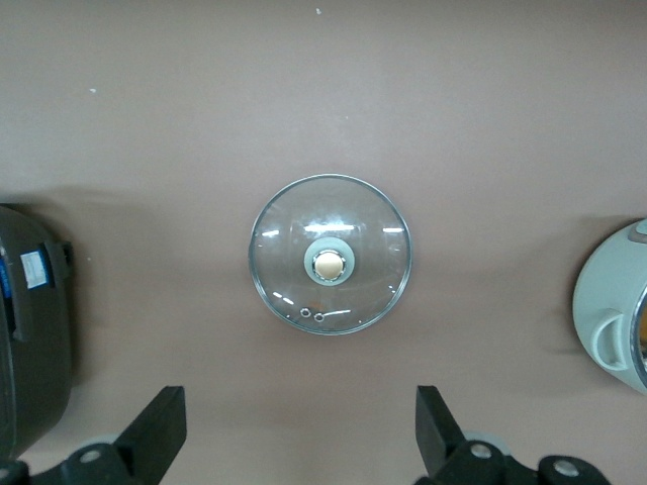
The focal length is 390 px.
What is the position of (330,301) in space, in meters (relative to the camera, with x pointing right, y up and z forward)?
(0.005, -0.082, 0.591)

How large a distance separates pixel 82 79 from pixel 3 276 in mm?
289

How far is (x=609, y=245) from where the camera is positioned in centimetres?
54.2

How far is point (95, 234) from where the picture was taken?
58.2 centimetres

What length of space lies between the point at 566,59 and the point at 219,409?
0.724 m

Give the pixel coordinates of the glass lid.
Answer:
(331, 254)

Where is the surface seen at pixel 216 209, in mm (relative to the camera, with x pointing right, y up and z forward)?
(-161, 54, 573)

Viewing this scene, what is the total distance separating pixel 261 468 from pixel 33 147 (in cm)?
60.3

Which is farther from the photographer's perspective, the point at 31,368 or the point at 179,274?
the point at 179,274

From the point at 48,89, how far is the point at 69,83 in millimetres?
32

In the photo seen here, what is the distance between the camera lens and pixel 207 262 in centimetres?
58.5

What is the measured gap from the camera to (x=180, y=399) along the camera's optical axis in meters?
0.148

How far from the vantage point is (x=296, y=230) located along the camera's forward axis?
575 mm

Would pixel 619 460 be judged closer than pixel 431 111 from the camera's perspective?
No

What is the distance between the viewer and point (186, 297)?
1.949 feet

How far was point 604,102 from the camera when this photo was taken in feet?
1.767

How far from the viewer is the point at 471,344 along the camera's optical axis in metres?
0.596

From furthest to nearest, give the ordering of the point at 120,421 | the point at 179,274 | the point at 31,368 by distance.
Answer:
the point at 120,421
the point at 179,274
the point at 31,368
